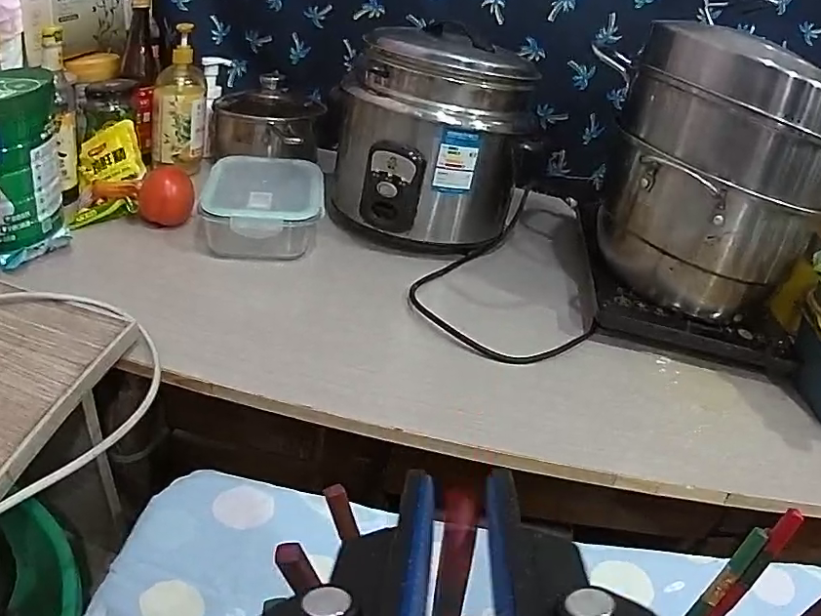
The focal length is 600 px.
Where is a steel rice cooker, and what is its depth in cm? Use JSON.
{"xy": [434, 108], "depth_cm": 65.5}
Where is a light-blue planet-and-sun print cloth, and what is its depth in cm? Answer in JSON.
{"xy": [195, 571], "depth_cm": 37.4}
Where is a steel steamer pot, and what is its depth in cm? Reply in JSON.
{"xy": [731, 156], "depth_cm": 55.9}
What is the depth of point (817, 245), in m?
0.724
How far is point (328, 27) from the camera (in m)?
0.891
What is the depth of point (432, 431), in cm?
49.9
